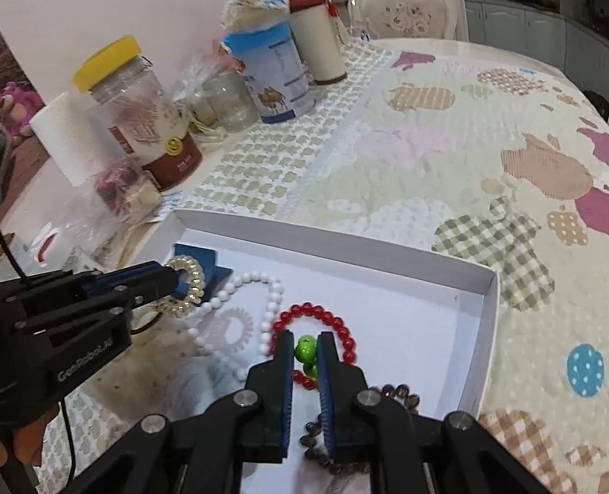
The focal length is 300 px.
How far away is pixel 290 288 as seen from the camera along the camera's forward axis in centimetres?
24.8

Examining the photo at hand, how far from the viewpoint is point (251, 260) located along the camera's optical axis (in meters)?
0.280

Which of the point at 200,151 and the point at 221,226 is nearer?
the point at 221,226

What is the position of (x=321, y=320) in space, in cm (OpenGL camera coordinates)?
(1.3, -5.6, -22.0)

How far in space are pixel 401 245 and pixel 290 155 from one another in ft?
0.759

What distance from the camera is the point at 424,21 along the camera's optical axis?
94.1cm

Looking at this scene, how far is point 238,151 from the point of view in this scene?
43.7 centimetres

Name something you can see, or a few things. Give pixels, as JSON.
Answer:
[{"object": "green bead bracelet", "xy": [304, 350]}, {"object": "white bead strand", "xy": [251, 290]}]

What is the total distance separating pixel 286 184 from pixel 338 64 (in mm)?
326

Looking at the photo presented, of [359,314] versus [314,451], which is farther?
[359,314]

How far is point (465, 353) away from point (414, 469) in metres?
0.156

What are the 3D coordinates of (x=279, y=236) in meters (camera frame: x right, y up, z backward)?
(-0.022, 0.009, -0.268)

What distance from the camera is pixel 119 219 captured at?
356mm

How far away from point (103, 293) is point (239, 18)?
373mm

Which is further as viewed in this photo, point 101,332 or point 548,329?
point 548,329

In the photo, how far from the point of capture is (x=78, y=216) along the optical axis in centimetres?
33.8

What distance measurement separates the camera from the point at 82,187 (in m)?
0.340

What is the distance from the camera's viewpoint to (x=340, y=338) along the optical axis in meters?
0.202
